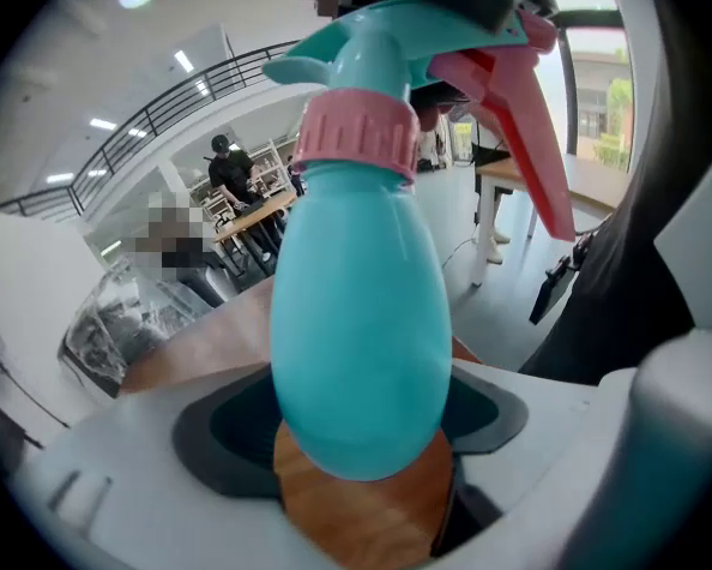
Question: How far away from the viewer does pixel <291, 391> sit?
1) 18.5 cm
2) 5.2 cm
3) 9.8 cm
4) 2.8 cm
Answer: 2

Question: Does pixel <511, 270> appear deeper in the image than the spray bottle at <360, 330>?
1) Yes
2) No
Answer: 1

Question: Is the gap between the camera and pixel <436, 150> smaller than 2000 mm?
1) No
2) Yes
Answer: 1

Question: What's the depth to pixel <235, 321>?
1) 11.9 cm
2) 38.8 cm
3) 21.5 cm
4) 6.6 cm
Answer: 2

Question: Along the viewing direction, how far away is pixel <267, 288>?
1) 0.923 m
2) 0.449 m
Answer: 2

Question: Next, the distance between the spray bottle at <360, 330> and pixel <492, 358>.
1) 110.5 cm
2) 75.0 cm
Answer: 1

